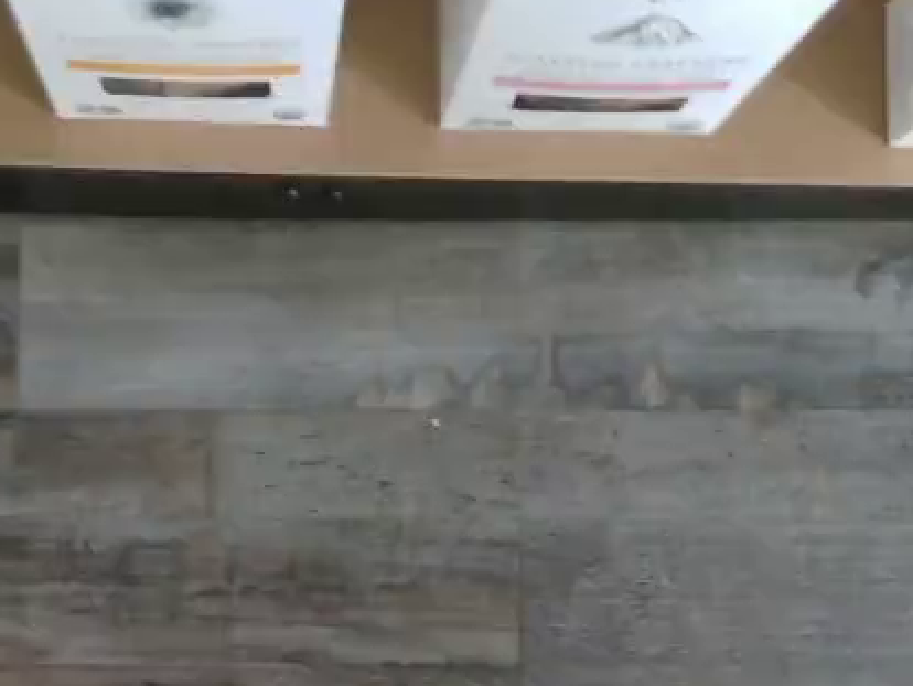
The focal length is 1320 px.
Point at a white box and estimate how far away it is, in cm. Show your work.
Location: (181, 47)
Opposite edges: (29, 48), (338, 48)
Size in the image = 338 - 29 = 309 px
True size ≈ 11.9 cm
Depth = focal length × true size / size in the image = 1320 × 11.9 / 309 = 50.8 cm
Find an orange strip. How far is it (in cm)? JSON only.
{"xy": [78, 65], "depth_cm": 52.8}
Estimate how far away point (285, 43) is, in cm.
50.7
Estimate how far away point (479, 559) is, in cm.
64.6
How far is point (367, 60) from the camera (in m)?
0.59
